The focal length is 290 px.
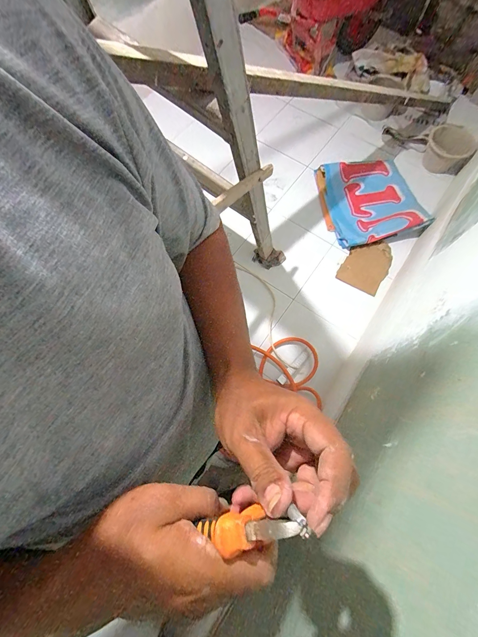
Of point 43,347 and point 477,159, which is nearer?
point 43,347

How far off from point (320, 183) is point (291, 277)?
2.007ft

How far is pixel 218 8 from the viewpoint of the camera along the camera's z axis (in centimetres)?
52.6

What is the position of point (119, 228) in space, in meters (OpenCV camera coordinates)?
(-0.080, -0.060, 0.193)

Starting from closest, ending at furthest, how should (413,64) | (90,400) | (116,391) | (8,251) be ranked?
(8,251) → (90,400) → (116,391) → (413,64)

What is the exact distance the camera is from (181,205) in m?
0.286

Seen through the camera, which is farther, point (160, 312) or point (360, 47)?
point (360, 47)

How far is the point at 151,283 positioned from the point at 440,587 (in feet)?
1.307

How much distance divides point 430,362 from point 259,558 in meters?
0.556

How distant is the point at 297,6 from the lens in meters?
1.688

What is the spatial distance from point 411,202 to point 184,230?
1707mm

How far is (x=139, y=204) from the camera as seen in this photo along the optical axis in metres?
0.203

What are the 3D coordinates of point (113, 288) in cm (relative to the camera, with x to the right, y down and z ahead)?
(-8.2, -2.0, 18.9)

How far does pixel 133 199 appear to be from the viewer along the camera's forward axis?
0.200 metres

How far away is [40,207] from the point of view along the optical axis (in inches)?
6.15

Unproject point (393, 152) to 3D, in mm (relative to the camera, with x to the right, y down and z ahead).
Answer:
(989, -1058, 1845)

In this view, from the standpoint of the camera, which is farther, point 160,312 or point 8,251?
point 160,312

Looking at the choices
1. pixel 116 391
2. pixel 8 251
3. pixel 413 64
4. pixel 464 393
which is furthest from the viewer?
pixel 413 64

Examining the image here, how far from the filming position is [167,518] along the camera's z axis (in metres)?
0.196

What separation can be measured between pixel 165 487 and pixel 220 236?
0.285 metres

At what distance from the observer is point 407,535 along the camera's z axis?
1.198 ft

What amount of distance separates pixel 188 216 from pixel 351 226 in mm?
1511

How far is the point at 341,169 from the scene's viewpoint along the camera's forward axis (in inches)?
63.79
